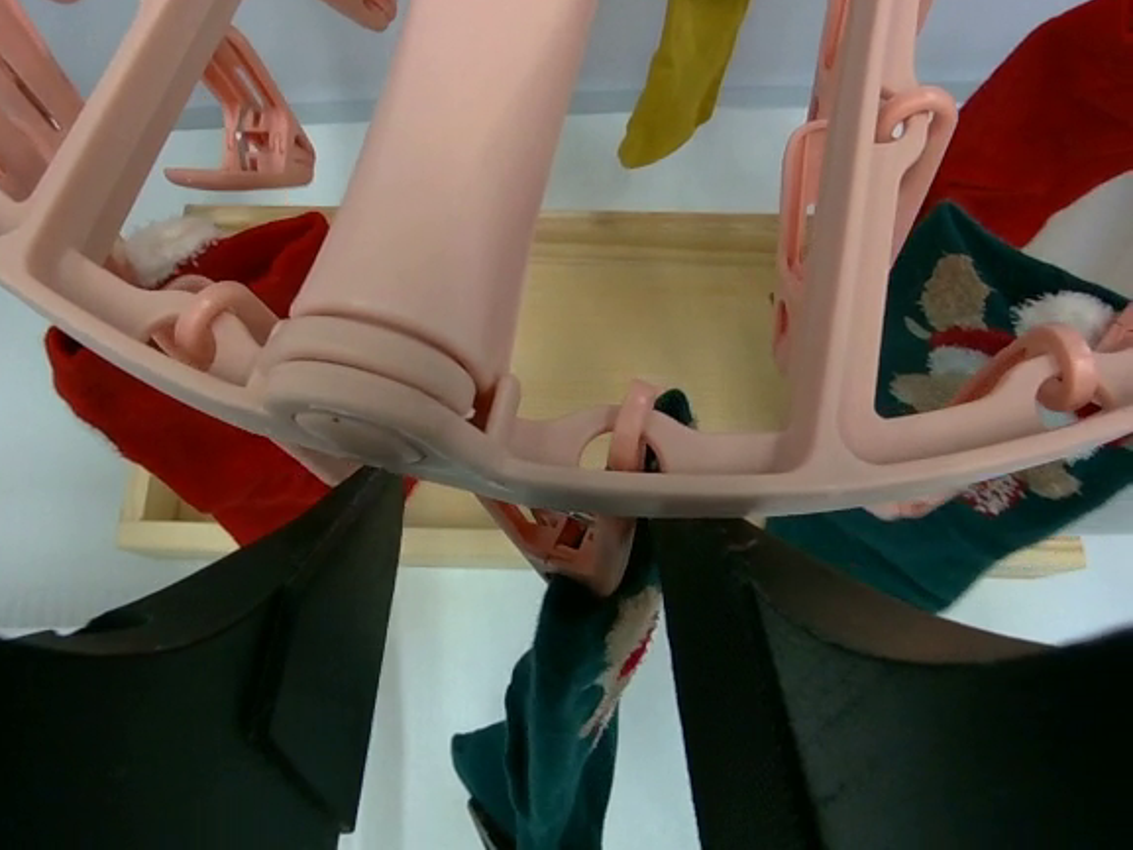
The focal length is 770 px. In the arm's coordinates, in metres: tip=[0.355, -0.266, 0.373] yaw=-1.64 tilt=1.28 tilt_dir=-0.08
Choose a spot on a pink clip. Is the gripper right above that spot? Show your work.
Pink clip: at (564, 544)
Spot straight below the gripper: (519, 478)
Gap right in the picture ~ 0.008 m
Gap up in the picture ~ -0.014 m
Picture right, in the arm's axes = (cos(yaw), sin(yaw)) = (cos(-1.64), sin(-1.64)) = (-0.069, -0.998)
Picture up, in the arm's axes = (-sin(yaw), cos(yaw)) = (0.998, -0.069)
Move = gap right * picture right + gap up * picture up = 0.008 * (-0.069, -0.998) + (-0.014) * (0.998, -0.069) = (-0.015, -0.007) m
New position = tip + move = (0.355, -0.266) + (-0.015, -0.007) = (0.340, -0.273) m
Distance to move = sqrt((-0.015)**2 + (-0.007)**2) = 0.017 m
Lined up (within 0.02 m)? 0.017 < 0.02, so yes
